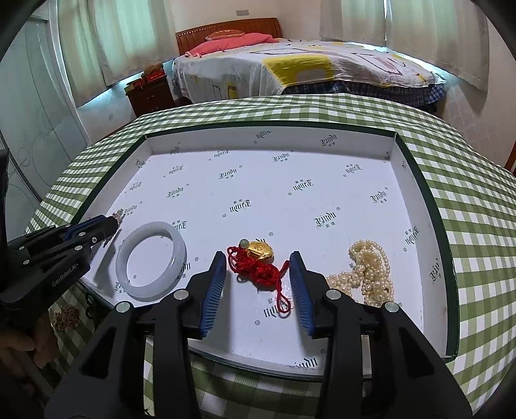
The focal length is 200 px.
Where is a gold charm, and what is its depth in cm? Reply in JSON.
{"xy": [260, 250], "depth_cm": 13.1}
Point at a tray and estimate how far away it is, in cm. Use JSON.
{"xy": [309, 188], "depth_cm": 17.4}
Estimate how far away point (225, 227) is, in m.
0.159
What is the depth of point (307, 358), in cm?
8.8
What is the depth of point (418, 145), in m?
0.202
